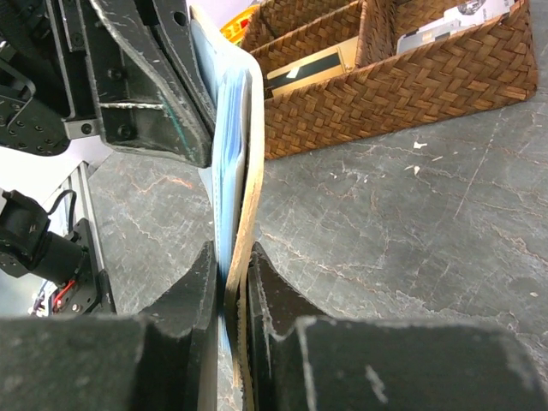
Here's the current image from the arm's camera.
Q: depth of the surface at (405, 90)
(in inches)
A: around 11.8 inches
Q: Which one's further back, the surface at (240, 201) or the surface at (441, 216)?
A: the surface at (441, 216)
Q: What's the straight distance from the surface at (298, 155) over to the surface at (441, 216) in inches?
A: around 6.4 inches
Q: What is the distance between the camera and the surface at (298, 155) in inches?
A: around 15.7 inches
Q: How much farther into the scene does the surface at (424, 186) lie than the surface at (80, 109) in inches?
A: around 4.2 inches
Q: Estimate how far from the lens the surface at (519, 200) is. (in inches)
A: around 10.3 inches
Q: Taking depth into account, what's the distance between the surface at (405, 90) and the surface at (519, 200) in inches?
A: around 4.4 inches
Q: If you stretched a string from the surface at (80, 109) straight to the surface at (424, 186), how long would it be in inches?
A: around 9.9 inches
